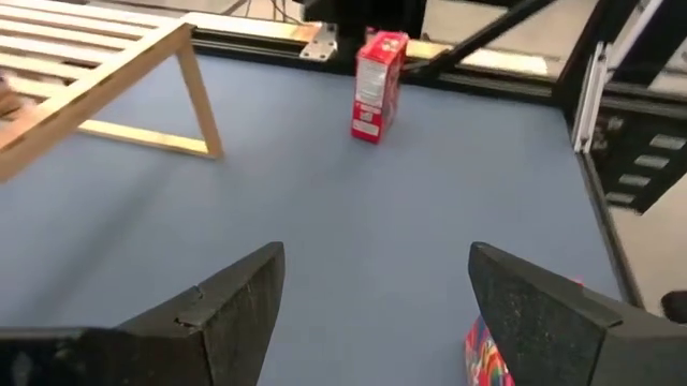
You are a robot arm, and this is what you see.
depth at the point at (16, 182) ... 41 cm
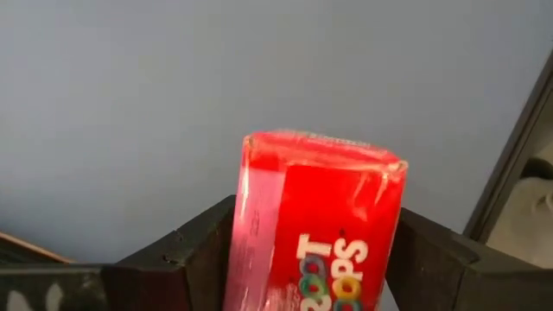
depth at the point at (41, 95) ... 19 cm
